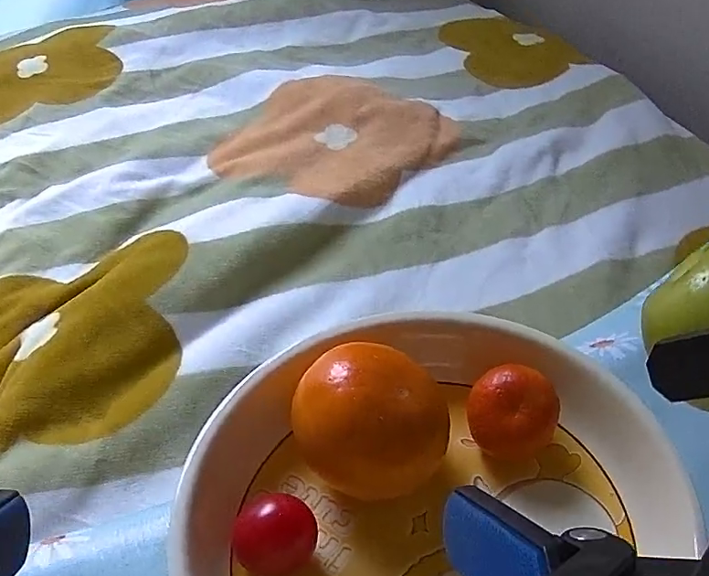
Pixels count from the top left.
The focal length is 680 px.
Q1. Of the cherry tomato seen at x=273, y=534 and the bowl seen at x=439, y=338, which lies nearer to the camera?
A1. The cherry tomato is the nearer one.

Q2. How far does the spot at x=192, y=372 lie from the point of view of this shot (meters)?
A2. I'd say 0.526 meters.

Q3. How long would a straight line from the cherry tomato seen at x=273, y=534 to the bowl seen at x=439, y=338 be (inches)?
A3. I get 4.5 inches.

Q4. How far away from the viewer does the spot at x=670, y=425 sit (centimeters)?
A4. It's roughly 30.3 centimeters from the lens.

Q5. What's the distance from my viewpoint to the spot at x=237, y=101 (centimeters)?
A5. Somewhere near 83.7 centimeters.

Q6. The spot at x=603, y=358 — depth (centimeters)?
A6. Approximately 33.2 centimeters.

